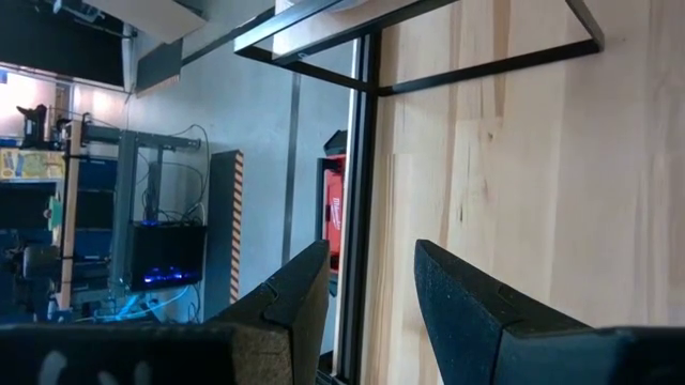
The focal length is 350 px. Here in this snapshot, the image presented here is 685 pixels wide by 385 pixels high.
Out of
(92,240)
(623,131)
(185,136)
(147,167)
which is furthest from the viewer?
(185,136)

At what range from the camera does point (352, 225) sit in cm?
39.3

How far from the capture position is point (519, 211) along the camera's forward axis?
0.280 m

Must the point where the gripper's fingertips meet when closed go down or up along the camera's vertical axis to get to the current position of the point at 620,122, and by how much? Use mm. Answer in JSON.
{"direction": "up", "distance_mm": 69}

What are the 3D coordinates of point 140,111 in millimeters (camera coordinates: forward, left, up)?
(4051, 2401, 986)

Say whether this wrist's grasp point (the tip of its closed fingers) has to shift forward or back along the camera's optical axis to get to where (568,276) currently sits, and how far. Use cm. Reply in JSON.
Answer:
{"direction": "forward", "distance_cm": 14.4}

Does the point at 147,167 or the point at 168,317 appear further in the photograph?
the point at 168,317

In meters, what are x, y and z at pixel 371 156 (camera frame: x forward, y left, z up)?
(0.389, -0.031, 0.043)

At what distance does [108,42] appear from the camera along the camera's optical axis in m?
4.033

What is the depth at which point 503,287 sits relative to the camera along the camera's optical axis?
0.073 m

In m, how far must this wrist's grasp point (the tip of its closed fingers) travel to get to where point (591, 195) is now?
0.216

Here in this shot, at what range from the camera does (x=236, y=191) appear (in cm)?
234.9

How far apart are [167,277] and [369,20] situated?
2.723m

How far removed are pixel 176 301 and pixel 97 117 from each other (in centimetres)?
271.1

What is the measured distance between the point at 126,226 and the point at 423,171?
2734 mm

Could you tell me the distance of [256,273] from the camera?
2166 mm

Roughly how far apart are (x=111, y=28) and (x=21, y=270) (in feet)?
9.942

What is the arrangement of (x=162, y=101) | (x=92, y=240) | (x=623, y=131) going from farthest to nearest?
1. (x=162, y=101)
2. (x=92, y=240)
3. (x=623, y=131)

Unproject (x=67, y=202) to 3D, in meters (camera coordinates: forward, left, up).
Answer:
(2.295, 1.851, -0.049)

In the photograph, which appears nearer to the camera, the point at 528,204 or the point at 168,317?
the point at 528,204

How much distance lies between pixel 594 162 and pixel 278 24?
23.8 cm

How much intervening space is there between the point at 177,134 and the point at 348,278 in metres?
3.247

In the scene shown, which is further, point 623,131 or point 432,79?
point 432,79

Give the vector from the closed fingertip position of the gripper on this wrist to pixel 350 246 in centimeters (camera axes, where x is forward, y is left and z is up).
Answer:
(28.5, 0.3, -3.9)

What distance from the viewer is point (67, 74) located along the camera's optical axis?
3.806 meters

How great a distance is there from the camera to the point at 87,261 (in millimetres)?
2423

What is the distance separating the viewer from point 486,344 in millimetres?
65
